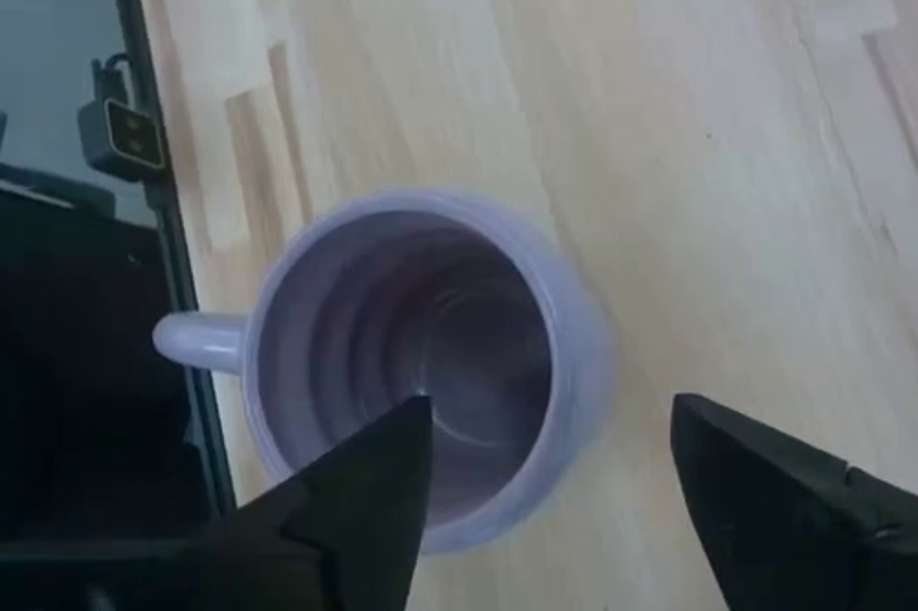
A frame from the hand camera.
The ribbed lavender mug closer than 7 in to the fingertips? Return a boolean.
True
